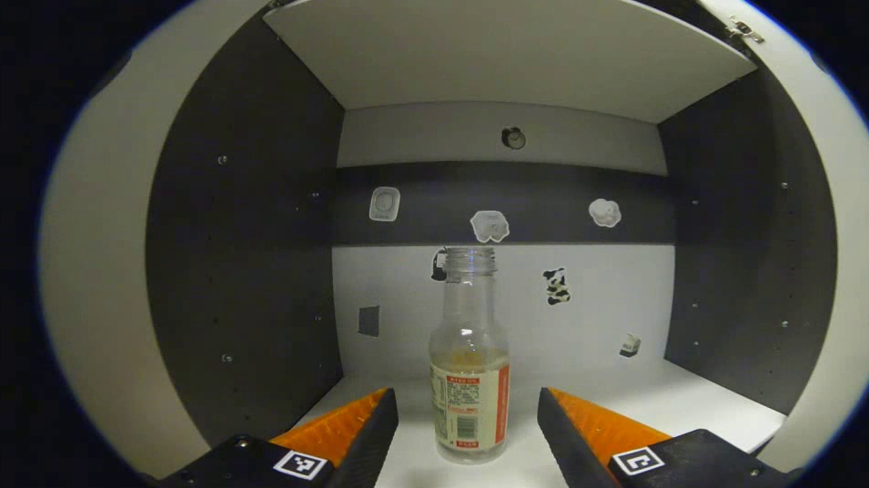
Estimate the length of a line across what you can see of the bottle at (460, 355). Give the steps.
Physical size ≈ 5.5 cm
Opposite edges: (430, 357), (508, 352)
Apparent size = √((508 − 430)² + (357 − 352)²) = 78 px
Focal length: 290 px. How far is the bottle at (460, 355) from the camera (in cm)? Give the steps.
Depth = focal length × physical size / apparent size = 290 × 5.5 / 78 = 20.4 cm
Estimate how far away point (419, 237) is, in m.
0.343
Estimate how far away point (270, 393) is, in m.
0.189
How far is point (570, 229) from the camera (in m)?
0.345
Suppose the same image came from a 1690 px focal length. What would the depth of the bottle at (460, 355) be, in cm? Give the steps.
Depth = focal length × physical size / apparent size = 1690 × 5.5 / 78 = 119.2 cm
